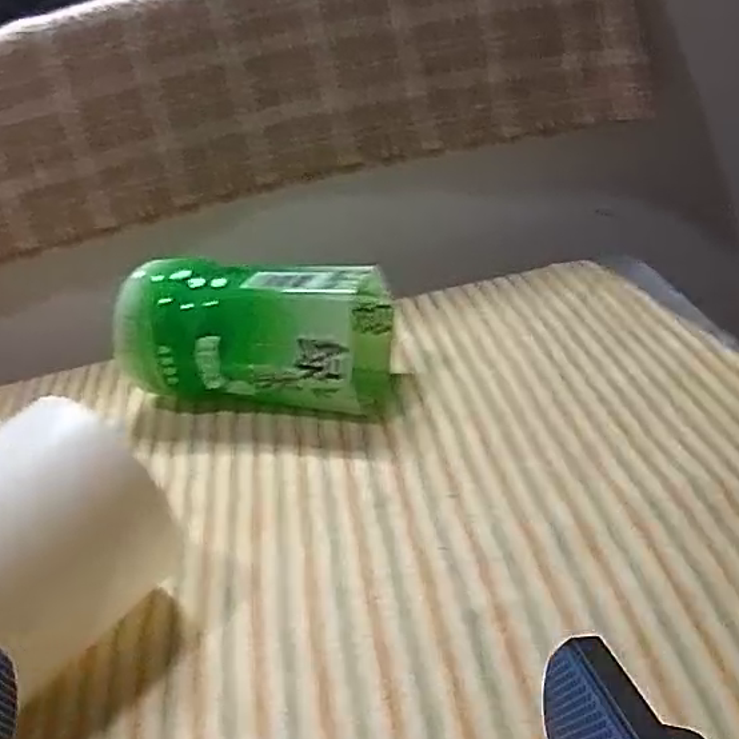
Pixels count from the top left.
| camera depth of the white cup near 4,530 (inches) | 8.5 |
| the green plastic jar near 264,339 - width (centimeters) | 6.5 |
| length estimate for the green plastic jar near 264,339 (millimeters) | 124 |
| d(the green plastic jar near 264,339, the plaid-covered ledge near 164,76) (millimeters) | 184 |
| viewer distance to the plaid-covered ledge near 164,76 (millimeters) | 418 |
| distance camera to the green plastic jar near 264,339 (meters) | 0.337 |
